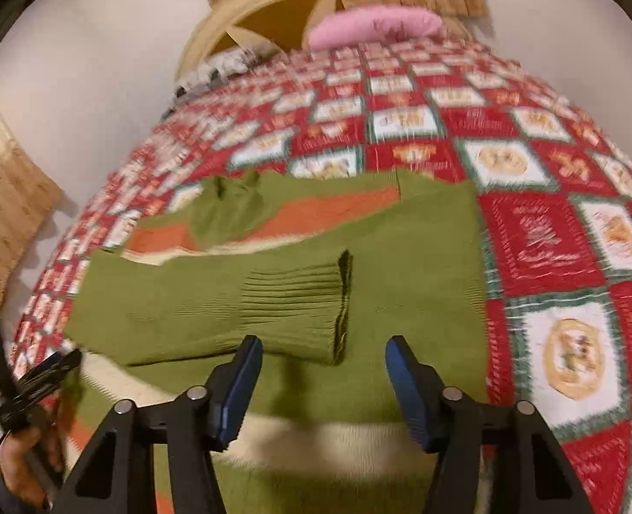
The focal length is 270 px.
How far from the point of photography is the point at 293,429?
11.5 cm

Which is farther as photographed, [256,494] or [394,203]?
[394,203]

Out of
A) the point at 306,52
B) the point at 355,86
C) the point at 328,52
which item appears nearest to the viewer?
the point at 355,86

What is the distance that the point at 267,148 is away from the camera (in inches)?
12.85

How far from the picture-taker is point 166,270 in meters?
0.222

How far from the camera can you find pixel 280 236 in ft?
0.689

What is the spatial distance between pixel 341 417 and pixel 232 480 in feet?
0.241

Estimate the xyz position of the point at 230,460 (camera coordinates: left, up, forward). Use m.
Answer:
(0.048, -0.111, 0.110)

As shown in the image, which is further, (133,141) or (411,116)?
(133,141)

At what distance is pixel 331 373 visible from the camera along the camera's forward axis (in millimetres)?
129

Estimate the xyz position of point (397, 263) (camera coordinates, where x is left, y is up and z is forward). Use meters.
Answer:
(-0.048, -0.004, 0.154)

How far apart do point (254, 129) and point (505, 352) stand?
1.498 feet

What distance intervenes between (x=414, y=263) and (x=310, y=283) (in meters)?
0.063

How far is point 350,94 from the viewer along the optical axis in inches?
15.75

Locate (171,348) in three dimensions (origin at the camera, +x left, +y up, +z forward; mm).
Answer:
(107, -65, 166)

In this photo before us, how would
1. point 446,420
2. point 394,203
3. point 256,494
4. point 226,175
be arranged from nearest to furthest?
point 446,420
point 256,494
point 394,203
point 226,175

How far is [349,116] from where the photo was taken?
0.338 m

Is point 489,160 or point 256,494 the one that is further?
point 489,160

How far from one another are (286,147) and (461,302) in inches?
10.73

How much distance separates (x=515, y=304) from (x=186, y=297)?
0.231 meters

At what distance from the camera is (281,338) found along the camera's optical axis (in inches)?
5.69

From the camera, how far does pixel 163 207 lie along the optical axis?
0.342 m

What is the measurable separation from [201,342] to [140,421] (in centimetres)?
10.6
